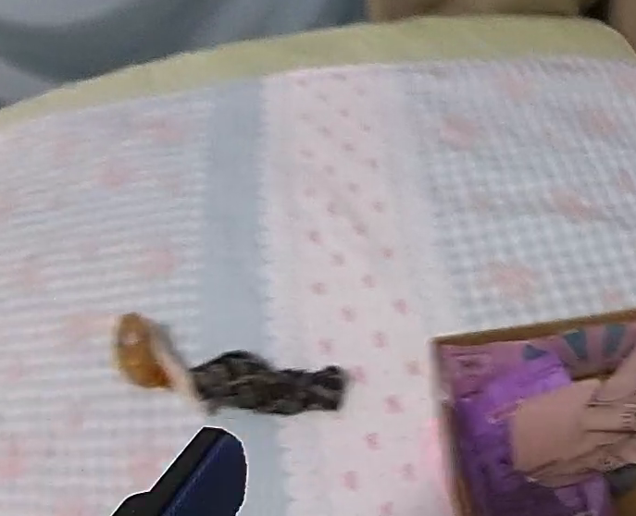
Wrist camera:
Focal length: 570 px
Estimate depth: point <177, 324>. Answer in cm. 53.3 cm
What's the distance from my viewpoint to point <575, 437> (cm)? 33.0 cm
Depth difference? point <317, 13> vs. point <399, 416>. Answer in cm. 52.6 cm
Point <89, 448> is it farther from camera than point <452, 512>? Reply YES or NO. YES
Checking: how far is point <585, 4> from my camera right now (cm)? 74.0 cm
